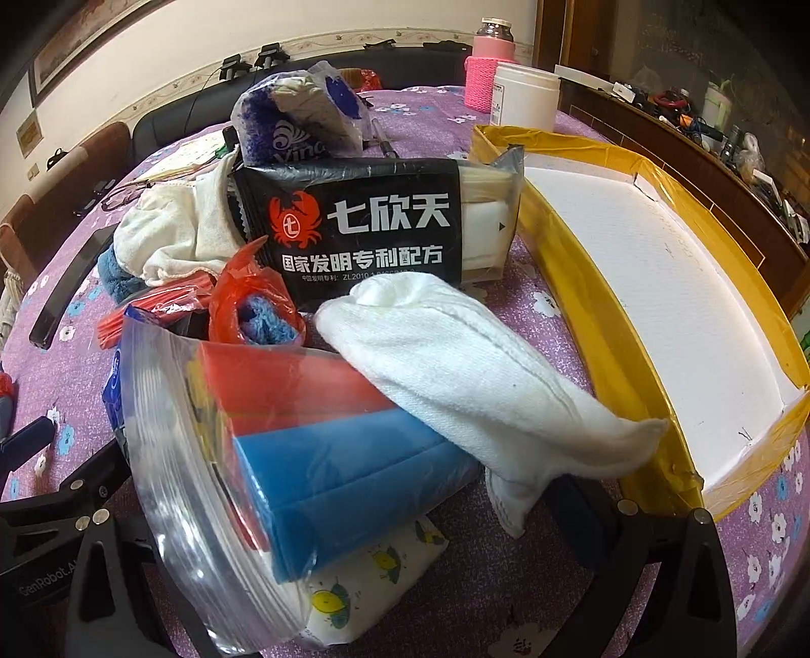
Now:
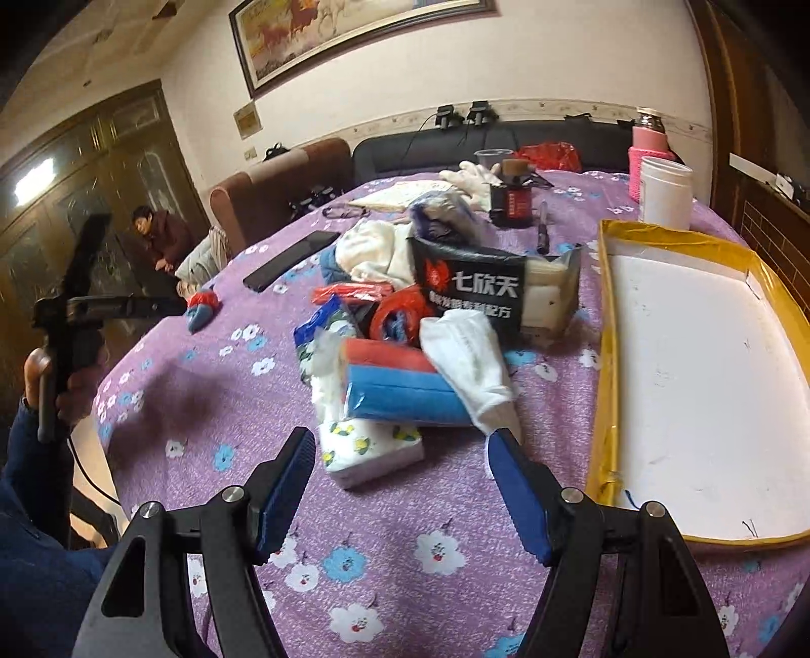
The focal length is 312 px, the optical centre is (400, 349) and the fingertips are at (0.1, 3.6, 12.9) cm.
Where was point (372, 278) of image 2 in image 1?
[175, 273]
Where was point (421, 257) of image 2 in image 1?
[260, 198]
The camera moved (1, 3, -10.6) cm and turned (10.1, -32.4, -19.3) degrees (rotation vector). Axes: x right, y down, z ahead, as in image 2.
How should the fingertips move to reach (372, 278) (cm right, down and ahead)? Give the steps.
Same point in image 1: (175, 273)
Lens distortion: too large to triangulate
Depth by eye ≈ 27.5 cm
Right of the camera = (x - centre x) × depth / focal length = (372 - 400) × 27.5 / 312 = -2.5 cm
Down from the camera = (y - centre y) × depth / focal length = (278 - 349) × 27.5 / 312 = -6.3 cm
From the fingertips = (right, down, depth) - fingertips = (-2.5, -6.3, 27.5) - (0.1, 3.6, 12.9) = (-2.6, -9.9, 14.6) cm
Between the fingers? no
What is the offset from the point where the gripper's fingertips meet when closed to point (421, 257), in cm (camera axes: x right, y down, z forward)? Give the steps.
Same point in image 1: (260, 198)
Lens distortion: too large to triangulate
Depth by eye ≈ 21.7 cm
Right of the camera ≈ 1.6 cm
Down from the camera ≈ -6.6 cm
From the fingertips = (right, down, depth) - fingertips = (1.6, -6.6, 21.7) - (0.1, 3.6, 12.9) = (1.5, -10.2, 8.8) cm
Between the fingers? no
